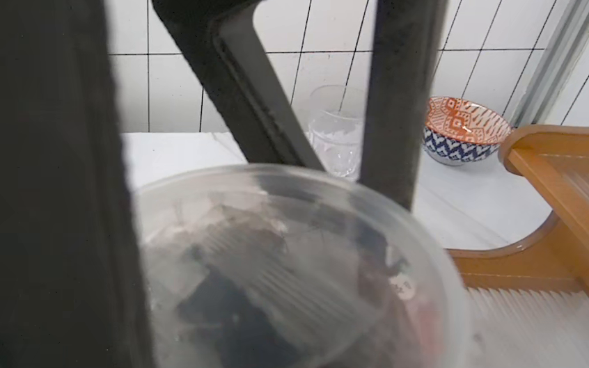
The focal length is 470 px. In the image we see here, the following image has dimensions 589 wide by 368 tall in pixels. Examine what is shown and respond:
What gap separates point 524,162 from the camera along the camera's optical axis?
0.431 metres

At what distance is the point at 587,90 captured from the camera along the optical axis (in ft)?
2.657

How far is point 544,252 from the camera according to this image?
1.723 ft

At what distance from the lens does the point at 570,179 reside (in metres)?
0.429

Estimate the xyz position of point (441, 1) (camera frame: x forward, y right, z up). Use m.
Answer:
(0.082, 0.022, 0.028)

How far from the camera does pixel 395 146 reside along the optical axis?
0.322 feet

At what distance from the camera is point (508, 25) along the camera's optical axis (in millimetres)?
788

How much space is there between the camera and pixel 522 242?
1.733 ft

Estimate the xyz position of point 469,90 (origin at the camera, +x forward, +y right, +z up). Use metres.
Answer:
(0.844, 0.267, 0.143)

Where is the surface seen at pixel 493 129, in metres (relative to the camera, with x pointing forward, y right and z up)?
(0.724, 0.258, 0.072)

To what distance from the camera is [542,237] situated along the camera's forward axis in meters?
0.516

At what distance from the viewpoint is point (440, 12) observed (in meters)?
0.083
